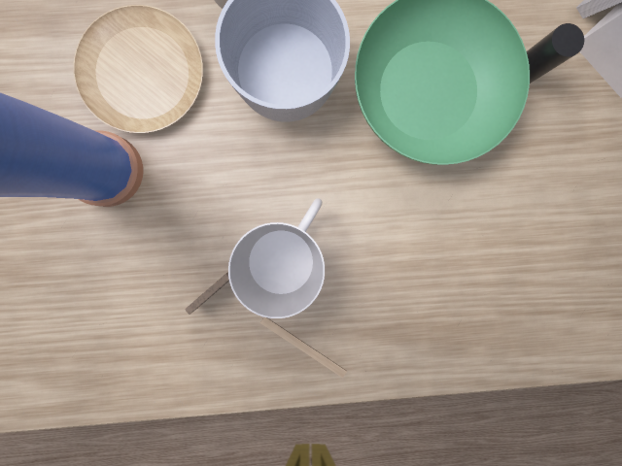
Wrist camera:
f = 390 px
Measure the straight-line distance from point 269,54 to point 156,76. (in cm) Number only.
14.1
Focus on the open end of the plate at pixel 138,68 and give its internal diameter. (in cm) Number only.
15.0
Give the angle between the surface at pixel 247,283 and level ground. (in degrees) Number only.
84
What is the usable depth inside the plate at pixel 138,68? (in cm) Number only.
1.2
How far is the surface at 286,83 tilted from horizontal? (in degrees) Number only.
0
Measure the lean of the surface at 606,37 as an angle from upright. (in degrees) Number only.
0
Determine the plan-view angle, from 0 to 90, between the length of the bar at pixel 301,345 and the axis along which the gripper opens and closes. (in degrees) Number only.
35
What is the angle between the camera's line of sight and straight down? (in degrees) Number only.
2
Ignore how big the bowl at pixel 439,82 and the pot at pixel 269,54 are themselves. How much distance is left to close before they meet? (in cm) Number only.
1.2
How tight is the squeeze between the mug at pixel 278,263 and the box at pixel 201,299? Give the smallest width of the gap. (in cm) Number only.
1.3
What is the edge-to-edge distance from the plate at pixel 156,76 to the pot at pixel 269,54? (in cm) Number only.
3.4
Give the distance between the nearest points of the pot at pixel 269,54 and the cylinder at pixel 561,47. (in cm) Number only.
21.5
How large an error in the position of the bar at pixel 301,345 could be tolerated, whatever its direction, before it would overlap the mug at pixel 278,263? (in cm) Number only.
3.0
